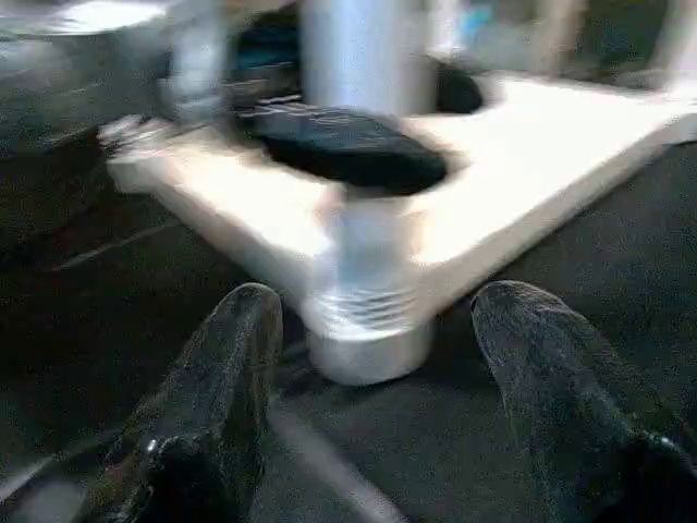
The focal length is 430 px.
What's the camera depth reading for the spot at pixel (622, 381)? Depth: 6.5 cm.
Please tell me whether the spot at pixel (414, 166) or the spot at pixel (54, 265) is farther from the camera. The spot at pixel (54, 265) sits farther back.
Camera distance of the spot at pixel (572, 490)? It's about 7.1 cm away.
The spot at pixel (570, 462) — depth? That's 7.1 cm.
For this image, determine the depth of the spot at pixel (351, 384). Maybe 25.0 cm.
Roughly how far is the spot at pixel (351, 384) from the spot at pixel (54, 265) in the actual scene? The distance is about 27.6 cm.
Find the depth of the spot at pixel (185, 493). Estimated at 6.2 cm.
